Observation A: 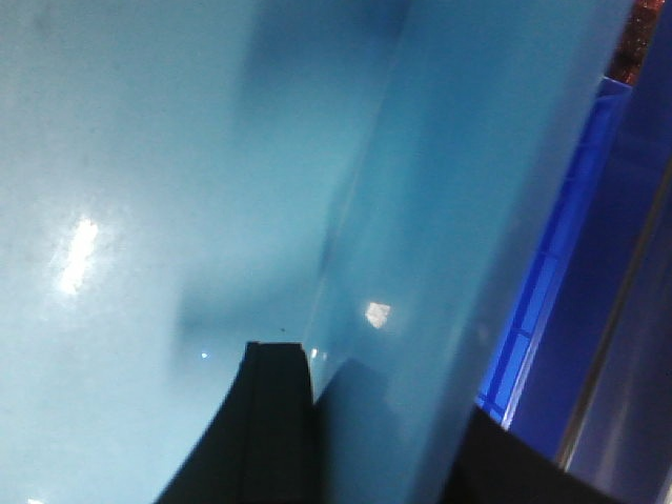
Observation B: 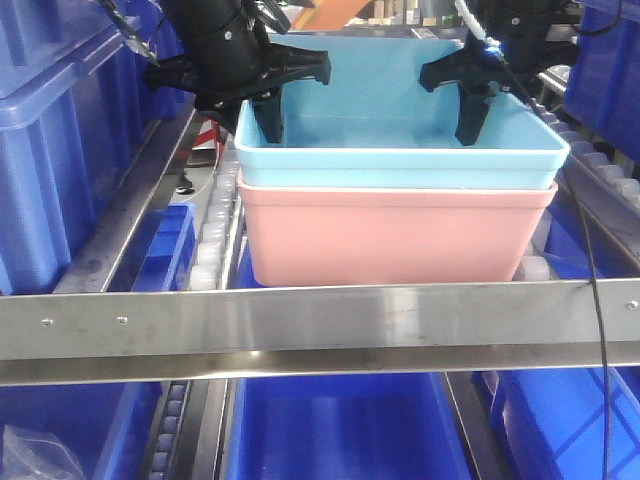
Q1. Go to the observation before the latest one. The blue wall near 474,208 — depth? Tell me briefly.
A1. 2.4 inches or so.

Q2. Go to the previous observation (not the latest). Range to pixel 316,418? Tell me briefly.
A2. Around 3.6 inches.

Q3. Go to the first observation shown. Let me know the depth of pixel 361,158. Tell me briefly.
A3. 5.3 inches, roughly.

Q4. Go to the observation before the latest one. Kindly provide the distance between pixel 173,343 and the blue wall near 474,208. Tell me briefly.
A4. Close to 4.6 inches.

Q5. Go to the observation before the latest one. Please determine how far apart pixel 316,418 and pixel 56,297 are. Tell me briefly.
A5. I'd say 3.5 inches.

